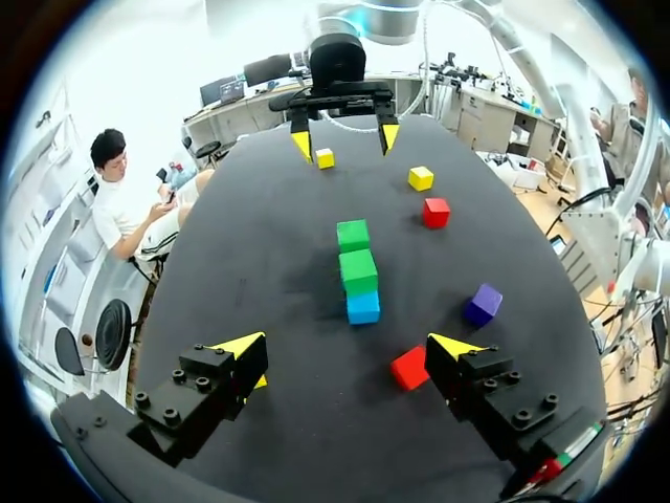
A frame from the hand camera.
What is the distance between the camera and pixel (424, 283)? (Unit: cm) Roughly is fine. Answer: 25
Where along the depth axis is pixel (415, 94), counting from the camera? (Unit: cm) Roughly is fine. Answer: 216
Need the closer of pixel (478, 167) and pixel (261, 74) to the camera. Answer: pixel (478, 167)
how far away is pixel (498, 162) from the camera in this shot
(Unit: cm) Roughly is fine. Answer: 147
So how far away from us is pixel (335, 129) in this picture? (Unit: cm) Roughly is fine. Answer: 57
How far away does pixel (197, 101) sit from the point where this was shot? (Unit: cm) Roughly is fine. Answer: 192
